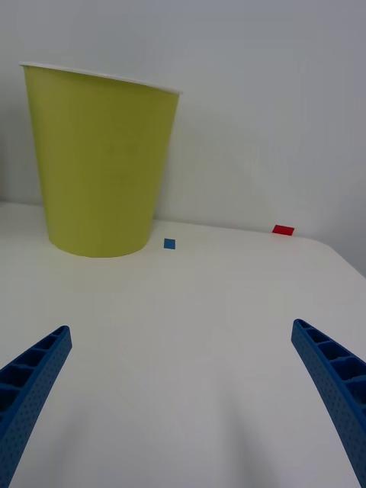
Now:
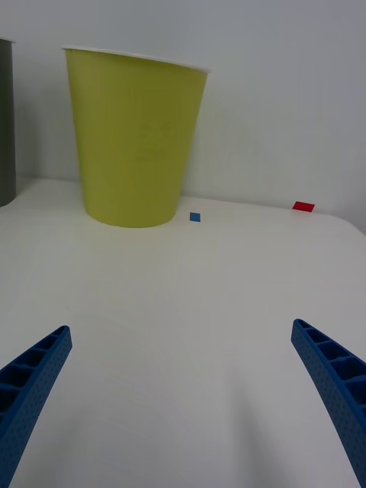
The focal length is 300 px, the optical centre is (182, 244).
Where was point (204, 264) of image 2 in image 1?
[177, 299]
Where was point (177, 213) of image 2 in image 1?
[150, 240]
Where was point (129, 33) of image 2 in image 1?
[99, 52]
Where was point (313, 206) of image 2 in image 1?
[292, 229]
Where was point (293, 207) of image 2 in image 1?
[273, 231]
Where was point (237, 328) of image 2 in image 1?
[211, 377]
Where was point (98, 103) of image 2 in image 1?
[60, 124]
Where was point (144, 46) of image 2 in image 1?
[115, 65]
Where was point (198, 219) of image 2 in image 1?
[173, 246]
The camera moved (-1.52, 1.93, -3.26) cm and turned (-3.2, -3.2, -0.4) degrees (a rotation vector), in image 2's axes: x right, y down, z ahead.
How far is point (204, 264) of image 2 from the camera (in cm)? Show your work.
In image 1: (177, 299)
Lens distortion: small
Corrected for the turn = (177, 299) rotated by (3.2, 3.2, 0.4) degrees = (193, 282)
Shift in y = 282 - 264 = 18 px
Pixels from centre = 282 - 244 = 38 px
Depth = (focal length · move down - pixels from centre · move ahead) / shift = (300 · 1.93 - 38 · (-3.26)) / 18 = (579 - (-123.88)) / 18 = 702.88 / 18 = 39.0 cm
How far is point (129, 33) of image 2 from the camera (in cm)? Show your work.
In image 1: (99, 52)
Lens distortion: small
Corrected for the turn = (99, 52) rotated by (3.2, 3.2, 0.4) degrees = (115, 30)
Shift in x = 115 - 129 = -14 px
Pixels from centre = 115 - 182 = -67 px
Depth = (focal length · move right - pixels from centre · move ahead) / shift = (300 · (-1.52) - (-67) · (-3.26)) / (-14) = (-456 - 218.42) / (-14) = -674.42 / (-14) = 48.2 cm
